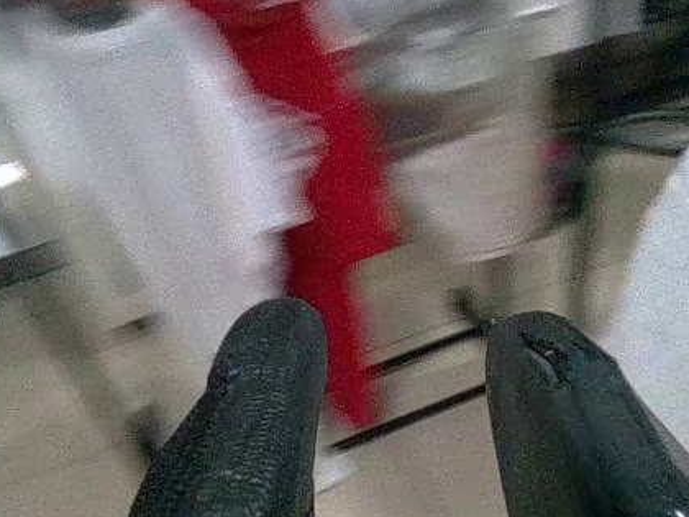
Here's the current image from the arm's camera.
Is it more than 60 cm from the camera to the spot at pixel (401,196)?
Yes.
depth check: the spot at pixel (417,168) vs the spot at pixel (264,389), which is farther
The spot at pixel (417,168).
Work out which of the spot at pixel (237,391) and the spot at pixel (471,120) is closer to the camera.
The spot at pixel (237,391).
